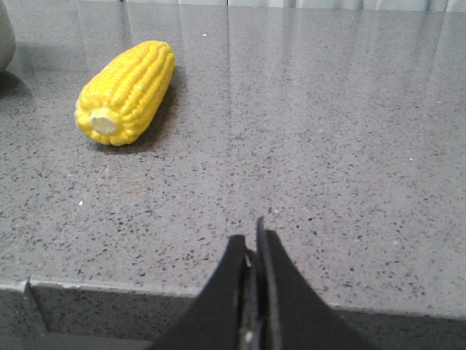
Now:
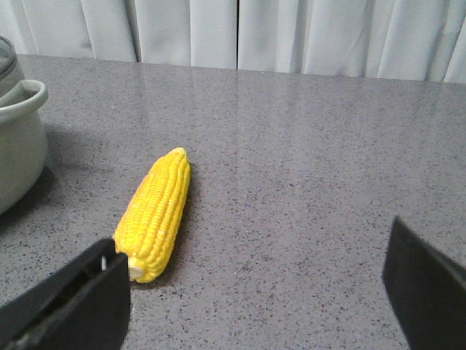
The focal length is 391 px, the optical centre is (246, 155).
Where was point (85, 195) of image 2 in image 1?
[57, 88]
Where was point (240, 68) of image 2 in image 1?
[231, 4]
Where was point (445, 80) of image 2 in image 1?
[448, 10]
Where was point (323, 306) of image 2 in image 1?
[329, 164]
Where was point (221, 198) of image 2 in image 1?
[211, 89]
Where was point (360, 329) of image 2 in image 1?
[373, 180]
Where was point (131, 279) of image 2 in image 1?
[105, 139]
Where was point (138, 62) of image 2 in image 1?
[122, 2]
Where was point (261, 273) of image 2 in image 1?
[257, 141]
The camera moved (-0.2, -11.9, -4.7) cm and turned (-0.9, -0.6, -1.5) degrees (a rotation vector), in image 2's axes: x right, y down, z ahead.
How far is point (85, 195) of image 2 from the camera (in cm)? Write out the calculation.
Match in image 1: (57, 88)
Lens distortion: small
With the camera's turn undone = (57, 88) rotated by (0.9, 0.6, 1.5) degrees = (63, 77)
Shift in y = 77 - 195 = -118 px
Pixels from centre = 77 - 155 = -78 px
Depth = (focal length · move down - pixels from centre · move ahead) / shift = (391 · (-11.9) - (-78) · (-4.7)) / (-118) = (-4652.9 - 366.6) / (-118) = -5019.5 / (-118) = 42.5 cm
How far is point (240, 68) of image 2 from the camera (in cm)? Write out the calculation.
Match in image 1: (231, 4)
Lens distortion: small
With the camera's turn undone = (231, 4) rotated by (0.9, 0.6, 1.5) degrees = (239, -3)
Shift in y = -3 - 68 = -71 px
Pixels from centre = -3 - 155 = -158 px
Depth = (focal length · move down - pixels from centre · move ahead) / shift = (391 · (-11.9) - (-158) · (-4.7)) / (-71) = (-4652.9 - 742.6) / (-71) = -5395.5 / (-71) = 76.0 cm
